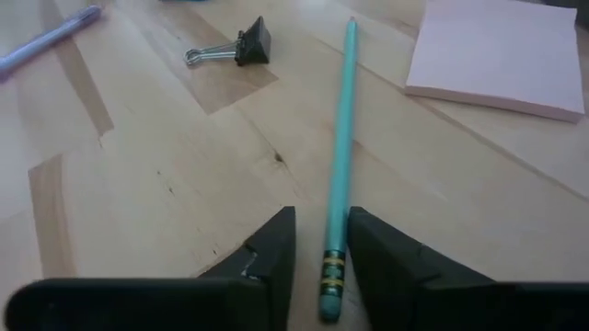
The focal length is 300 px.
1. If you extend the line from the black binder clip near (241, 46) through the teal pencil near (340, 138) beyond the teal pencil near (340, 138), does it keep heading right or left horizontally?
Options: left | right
right
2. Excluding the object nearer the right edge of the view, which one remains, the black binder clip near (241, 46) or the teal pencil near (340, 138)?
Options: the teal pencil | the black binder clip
the black binder clip
